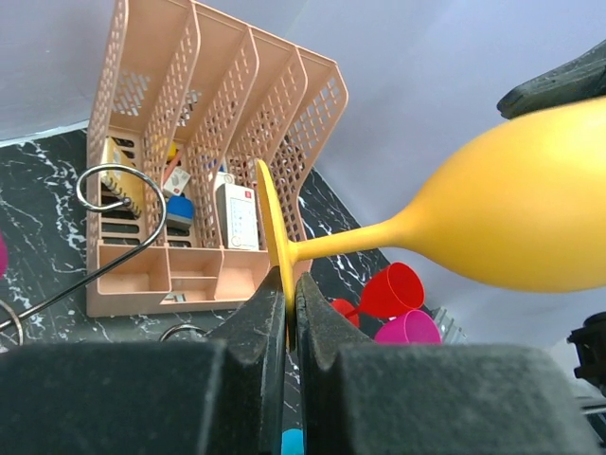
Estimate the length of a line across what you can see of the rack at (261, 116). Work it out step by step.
True size ≈ 41.2 cm
Opposite edges: (175, 310), (237, 20)
Size in the image = sqrt((237 - 175)^2 + (310 - 20)^2) = 297 px
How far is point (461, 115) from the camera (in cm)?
71.8
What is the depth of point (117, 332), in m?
0.49
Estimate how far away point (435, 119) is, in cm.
74.8
